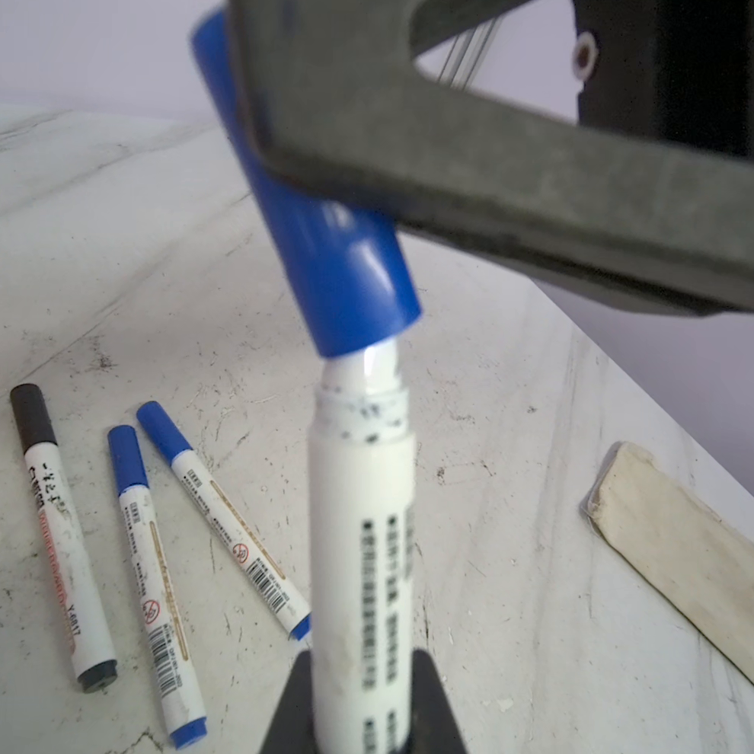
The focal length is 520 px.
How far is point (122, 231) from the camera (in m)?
0.367
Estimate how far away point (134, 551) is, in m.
0.225
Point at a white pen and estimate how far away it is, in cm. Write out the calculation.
Pixel: (174, 672)
Endpoints: (115, 427), (191, 743)
Size in the image = sqrt((191 - 115)^2 + (743 - 427)^2) = 325 px
Actual size: about 13.7 cm
Distance = focal length * actual size / size in the image = 520 * 13.7 / 325 = 21.9 cm
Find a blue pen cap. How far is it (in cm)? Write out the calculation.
Pixel: (123, 443)
Endpoints: (118, 426), (132, 485)
Size in the image = sqrt((132 - 118)^2 + (485 - 426)^2) = 61 px
Actual size: about 3.1 cm
Distance = focal length * actual size / size in the image = 520 * 3.1 / 61 = 26.4 cm
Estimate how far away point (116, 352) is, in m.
0.300
